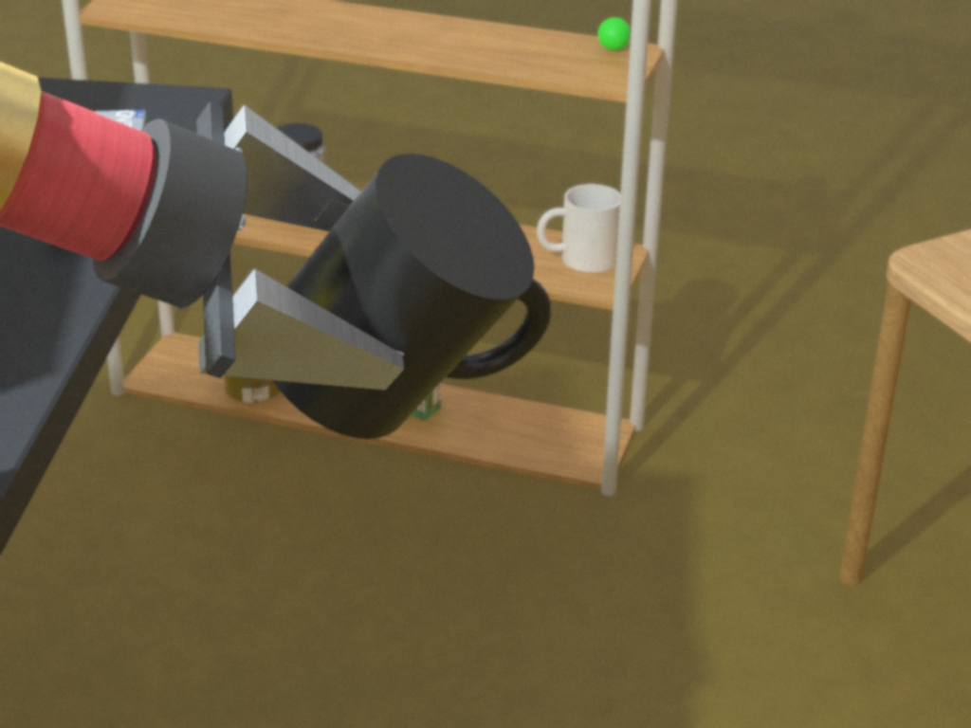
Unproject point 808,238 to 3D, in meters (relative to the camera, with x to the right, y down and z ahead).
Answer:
(0.547, -0.213, 2.895)

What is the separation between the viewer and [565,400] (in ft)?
8.12

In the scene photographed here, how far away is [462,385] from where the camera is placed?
2.50 meters

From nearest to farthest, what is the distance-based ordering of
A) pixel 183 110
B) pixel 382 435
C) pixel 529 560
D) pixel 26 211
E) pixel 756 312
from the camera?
1. pixel 26 211
2. pixel 382 435
3. pixel 183 110
4. pixel 529 560
5. pixel 756 312

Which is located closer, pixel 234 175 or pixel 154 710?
pixel 234 175

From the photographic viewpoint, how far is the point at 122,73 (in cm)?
342.9

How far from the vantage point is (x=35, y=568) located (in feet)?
7.03

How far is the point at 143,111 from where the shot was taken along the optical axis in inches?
45.06

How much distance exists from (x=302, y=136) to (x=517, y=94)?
3.874ft

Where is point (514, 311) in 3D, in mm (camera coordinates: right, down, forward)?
(45, -83, 2680)

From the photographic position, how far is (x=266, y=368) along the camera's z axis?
1.885ft

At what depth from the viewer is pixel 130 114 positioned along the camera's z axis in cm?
114.0

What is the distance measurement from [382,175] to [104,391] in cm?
195.5

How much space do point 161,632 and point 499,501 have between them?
0.48 meters

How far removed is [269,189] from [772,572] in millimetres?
1629

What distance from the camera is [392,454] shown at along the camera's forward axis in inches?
92.76

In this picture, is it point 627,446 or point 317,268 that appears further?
point 627,446
